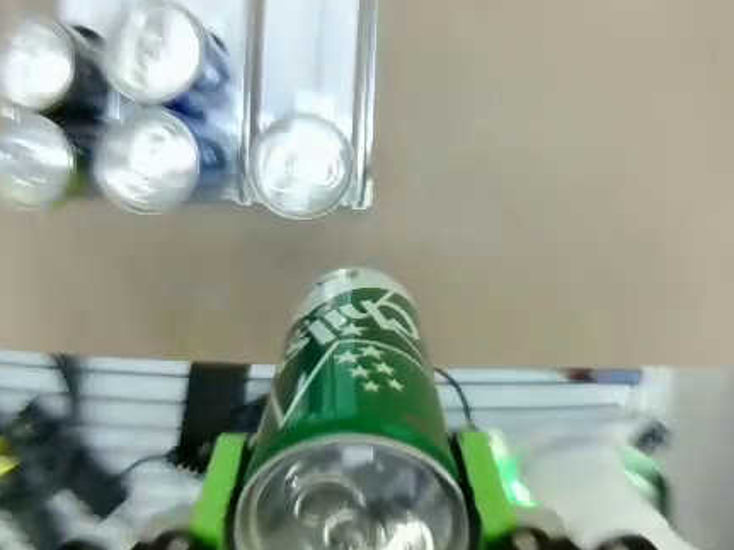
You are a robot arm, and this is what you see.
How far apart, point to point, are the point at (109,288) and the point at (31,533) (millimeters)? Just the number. 376
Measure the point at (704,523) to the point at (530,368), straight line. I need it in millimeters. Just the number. 1629
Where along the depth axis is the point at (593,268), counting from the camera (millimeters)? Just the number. 472
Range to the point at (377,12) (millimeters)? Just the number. 412
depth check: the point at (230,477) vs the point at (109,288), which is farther point at (109,288)
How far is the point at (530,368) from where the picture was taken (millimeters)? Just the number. 484
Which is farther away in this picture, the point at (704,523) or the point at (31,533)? point at (704,523)
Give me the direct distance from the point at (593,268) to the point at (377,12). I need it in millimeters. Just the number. 257
